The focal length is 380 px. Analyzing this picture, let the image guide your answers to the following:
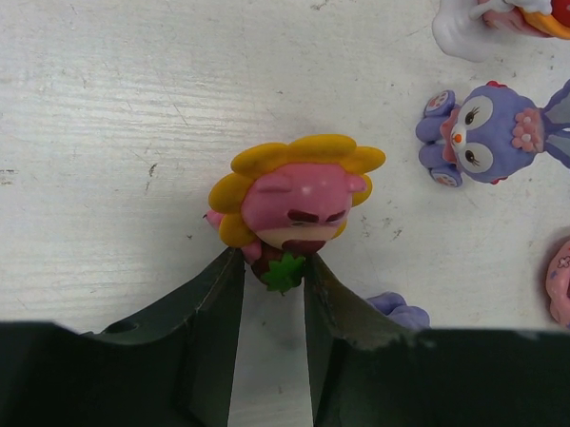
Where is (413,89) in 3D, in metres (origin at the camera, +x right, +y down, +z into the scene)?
(0.060, -0.058, 0.175)

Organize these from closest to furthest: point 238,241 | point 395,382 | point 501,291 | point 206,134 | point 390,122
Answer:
point 395,382
point 238,241
point 206,134
point 390,122
point 501,291

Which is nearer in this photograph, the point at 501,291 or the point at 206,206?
the point at 206,206

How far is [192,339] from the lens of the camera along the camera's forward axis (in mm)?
69

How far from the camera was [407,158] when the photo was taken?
6.97 inches

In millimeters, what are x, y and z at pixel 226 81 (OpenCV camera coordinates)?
(-24, -54, 153)

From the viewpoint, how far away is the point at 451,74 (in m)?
0.179

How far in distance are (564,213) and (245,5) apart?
19.8 centimetres

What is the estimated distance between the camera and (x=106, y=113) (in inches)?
5.63

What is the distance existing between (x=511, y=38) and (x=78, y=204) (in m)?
0.215

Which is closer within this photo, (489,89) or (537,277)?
(489,89)

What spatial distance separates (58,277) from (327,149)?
0.376 ft

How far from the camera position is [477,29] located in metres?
0.173

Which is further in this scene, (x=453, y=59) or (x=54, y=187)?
(x=453, y=59)

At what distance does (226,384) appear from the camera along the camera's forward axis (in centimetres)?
10.5

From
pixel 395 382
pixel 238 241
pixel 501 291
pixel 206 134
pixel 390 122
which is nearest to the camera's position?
pixel 395 382

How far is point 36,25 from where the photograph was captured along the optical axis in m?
0.135

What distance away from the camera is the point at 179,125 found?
0.150 m

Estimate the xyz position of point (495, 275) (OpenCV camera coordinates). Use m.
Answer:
(0.111, 0.033, 0.196)

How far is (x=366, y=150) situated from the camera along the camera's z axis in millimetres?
114

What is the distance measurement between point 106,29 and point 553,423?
0.167 meters

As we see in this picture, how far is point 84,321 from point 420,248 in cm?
15.3

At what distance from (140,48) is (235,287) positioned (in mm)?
99
